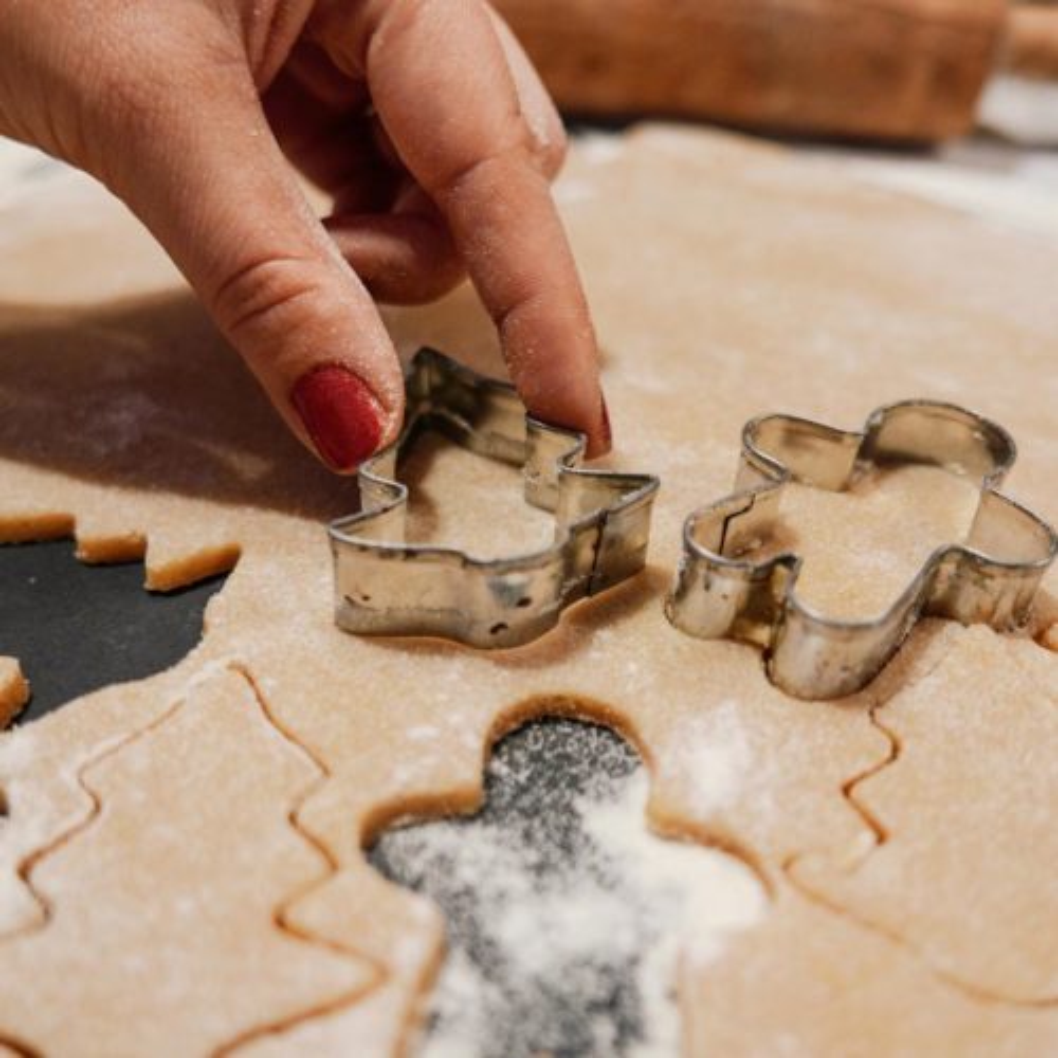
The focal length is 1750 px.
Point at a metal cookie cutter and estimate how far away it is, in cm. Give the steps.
Location: (466, 578)
Edges: (335, 566), (652, 477)
Size in the image = √((652 - 335)² + (566 - 477)²) = 329 px
True size ≈ 5.3 cm
Distance = focal length · true size / size in the image = 1750 · 5.3 / 329 = 28.2 cm
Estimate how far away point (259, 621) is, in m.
0.285
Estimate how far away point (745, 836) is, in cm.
25.7
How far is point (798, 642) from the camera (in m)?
0.270
